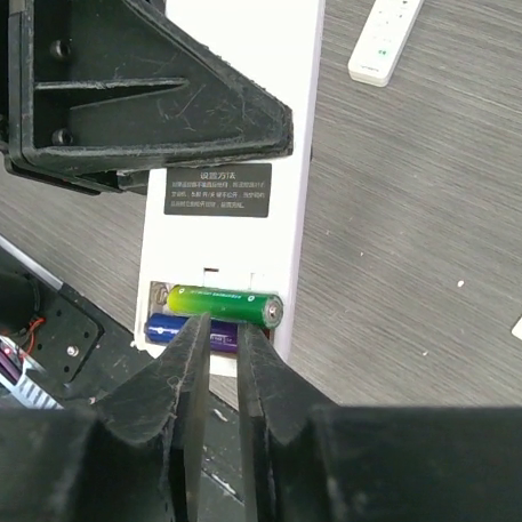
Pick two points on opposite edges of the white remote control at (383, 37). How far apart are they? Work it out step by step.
Physical size ≈ 3.6 cm
Edges: (363, 29), (402, 46)
Size in pixels = √((402 - 363)² + (46 - 29)²) = 43 px
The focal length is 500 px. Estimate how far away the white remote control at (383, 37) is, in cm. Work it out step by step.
Depth = focal length · physical size / size in pixels = 500 · 3.6 / 43 = 41.9 cm
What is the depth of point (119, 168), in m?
0.163
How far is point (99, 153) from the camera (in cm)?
15.1
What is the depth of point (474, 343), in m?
0.383
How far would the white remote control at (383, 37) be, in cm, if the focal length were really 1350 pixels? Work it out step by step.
Depth = focal length · physical size / size in pixels = 1350 · 3.6 / 43 = 113.0 cm
